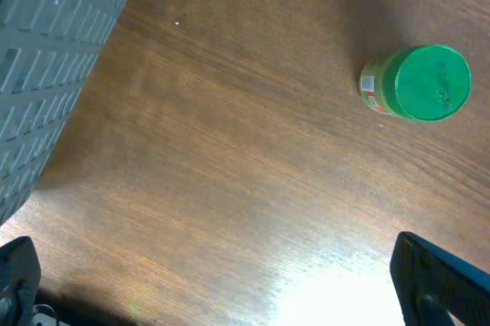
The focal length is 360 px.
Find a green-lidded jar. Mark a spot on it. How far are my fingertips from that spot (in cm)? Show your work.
Where the fingertips would meet: at (215, 255), depth ≈ 9.5 cm
Green-lidded jar: at (417, 83), depth ≈ 30.4 cm
Ahead = object depth - fingertip depth = 30.4 - 9.5 = 20.9 cm
Right of the fingertips ≈ 17.0 cm
Down from the fingertips ≈ -7.2 cm
Total distance = √(ahead² + right² + down²) = √(20.9² + 17.0² + (-7.2)²) = 27.9 cm
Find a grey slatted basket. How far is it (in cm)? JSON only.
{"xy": [3, 70], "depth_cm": 18.2}
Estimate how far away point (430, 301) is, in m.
0.078
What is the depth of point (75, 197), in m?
0.408
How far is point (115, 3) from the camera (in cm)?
32.7
